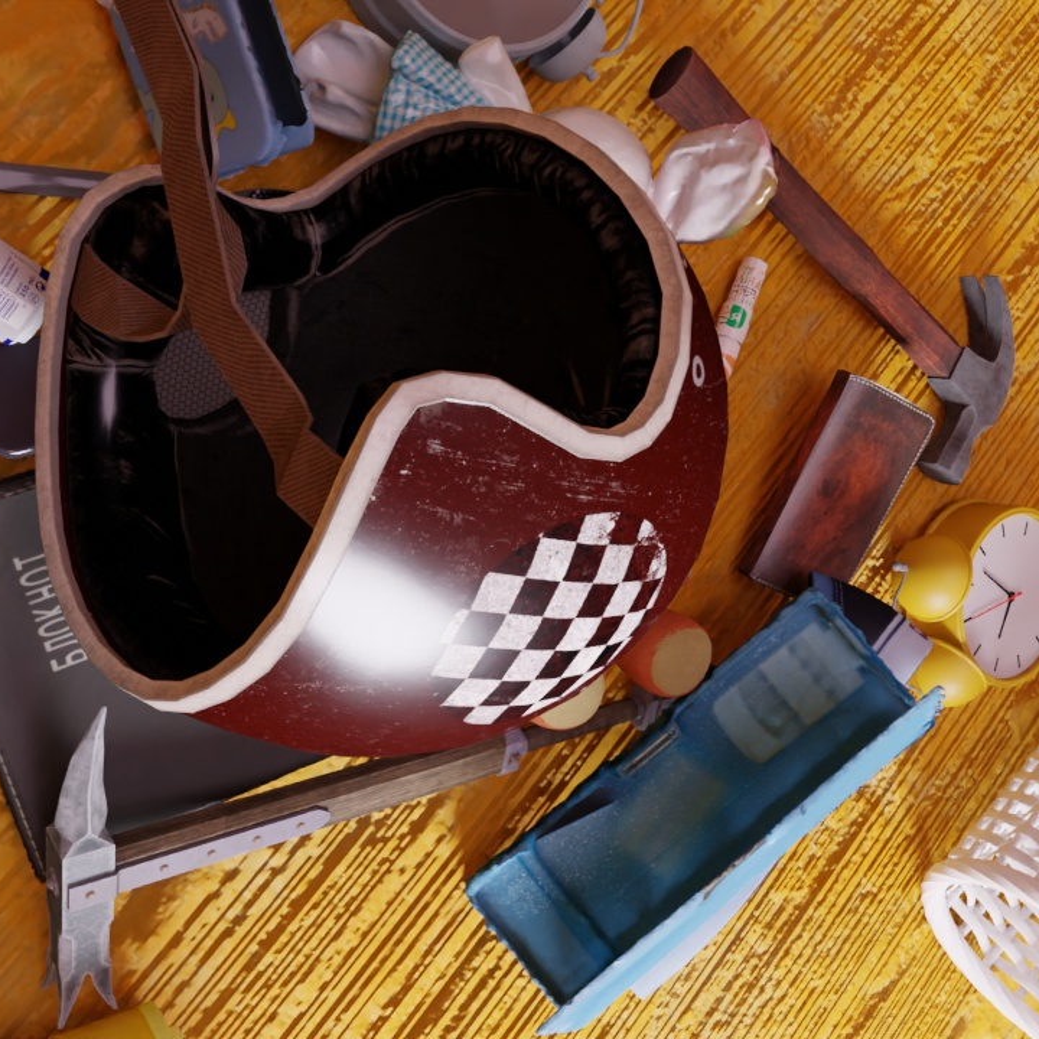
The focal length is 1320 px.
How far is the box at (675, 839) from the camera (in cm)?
60.7
